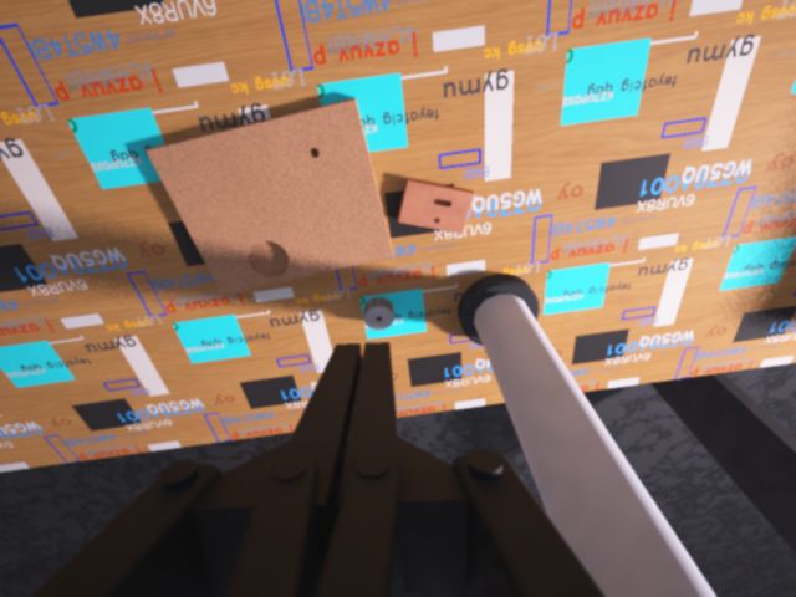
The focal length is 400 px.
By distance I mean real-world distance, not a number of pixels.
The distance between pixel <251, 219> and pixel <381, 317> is 17 cm.
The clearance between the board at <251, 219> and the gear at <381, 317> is 5 cm.
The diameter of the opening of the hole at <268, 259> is 4 cm.
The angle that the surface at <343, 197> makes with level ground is 0 deg.
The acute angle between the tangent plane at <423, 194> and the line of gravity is 90 deg.
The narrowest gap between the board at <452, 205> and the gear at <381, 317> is 9 cm.
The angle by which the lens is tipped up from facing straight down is 32 deg.
